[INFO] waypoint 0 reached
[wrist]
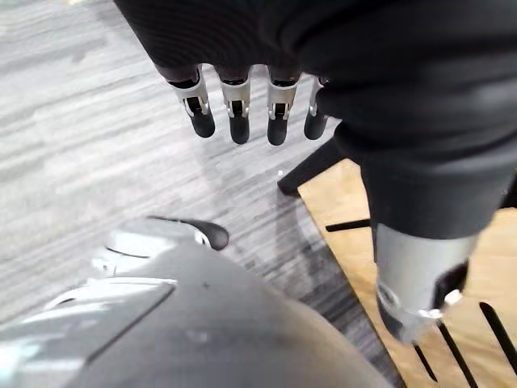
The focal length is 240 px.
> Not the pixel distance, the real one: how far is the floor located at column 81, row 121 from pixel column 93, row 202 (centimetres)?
20.8
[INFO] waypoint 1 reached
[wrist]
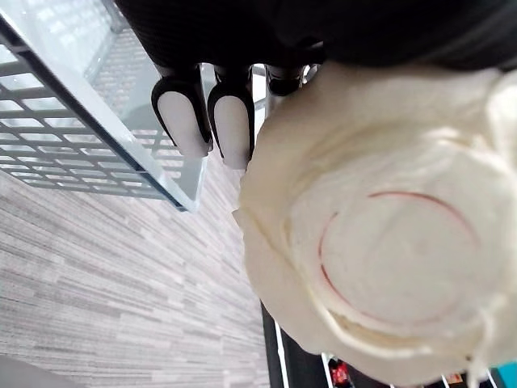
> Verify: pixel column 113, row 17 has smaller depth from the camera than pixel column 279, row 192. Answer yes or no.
No
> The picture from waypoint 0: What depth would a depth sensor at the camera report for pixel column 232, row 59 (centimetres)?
8.6
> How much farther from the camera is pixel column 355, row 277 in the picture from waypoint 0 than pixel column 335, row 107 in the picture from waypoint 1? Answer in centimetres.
52.2
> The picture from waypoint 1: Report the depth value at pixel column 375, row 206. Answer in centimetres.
6.2
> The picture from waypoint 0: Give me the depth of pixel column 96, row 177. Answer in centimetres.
58.4
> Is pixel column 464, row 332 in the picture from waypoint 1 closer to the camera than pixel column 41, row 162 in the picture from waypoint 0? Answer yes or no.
Yes
